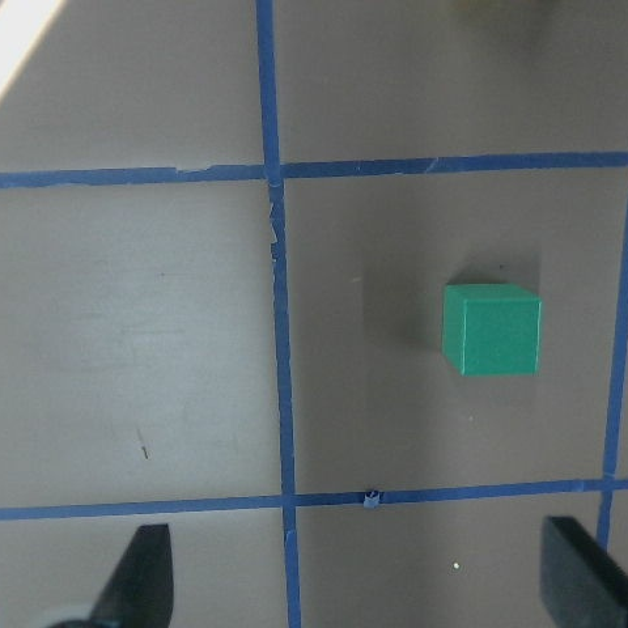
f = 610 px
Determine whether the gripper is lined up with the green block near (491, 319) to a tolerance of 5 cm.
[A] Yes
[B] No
[B]
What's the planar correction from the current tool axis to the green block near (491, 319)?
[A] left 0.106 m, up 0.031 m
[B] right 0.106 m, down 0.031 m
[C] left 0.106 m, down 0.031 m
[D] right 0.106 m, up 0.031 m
[D]
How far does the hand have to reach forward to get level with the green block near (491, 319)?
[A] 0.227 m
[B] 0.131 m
[A]
